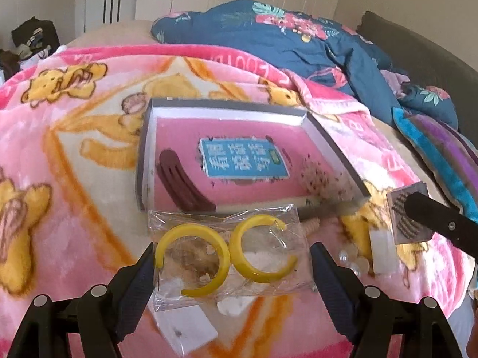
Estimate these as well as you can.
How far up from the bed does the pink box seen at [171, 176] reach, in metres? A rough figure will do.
0.04 metres
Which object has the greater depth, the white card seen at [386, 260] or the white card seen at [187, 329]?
The white card seen at [386, 260]
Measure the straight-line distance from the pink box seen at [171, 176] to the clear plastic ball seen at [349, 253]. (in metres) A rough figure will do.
0.23 metres
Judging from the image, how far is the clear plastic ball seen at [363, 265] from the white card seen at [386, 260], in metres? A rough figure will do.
0.06 metres
